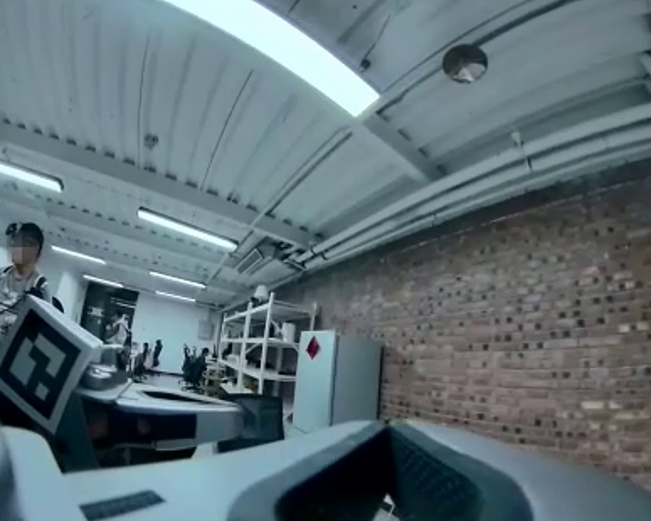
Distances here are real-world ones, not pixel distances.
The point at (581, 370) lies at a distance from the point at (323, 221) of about 9.1 ft.
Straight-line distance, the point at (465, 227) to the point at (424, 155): 2.1 ft.
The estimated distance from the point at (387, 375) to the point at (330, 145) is 6.3 ft.
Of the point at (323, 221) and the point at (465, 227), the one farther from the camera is the point at (323, 221).
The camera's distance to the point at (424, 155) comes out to 5.9 ft.
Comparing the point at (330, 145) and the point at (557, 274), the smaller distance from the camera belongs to the point at (557, 274).
